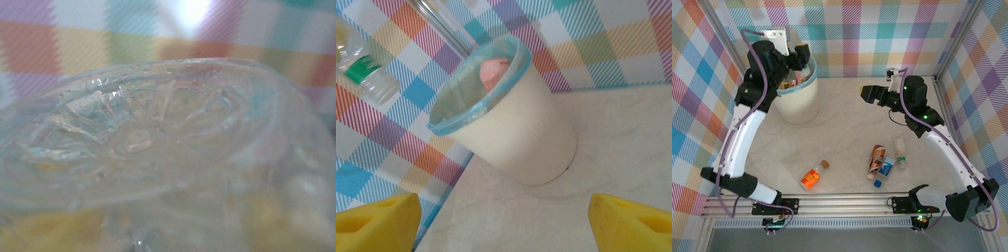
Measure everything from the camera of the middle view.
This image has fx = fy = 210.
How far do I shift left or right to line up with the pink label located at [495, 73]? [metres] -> 0.015m left
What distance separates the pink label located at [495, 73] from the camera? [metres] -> 0.389m
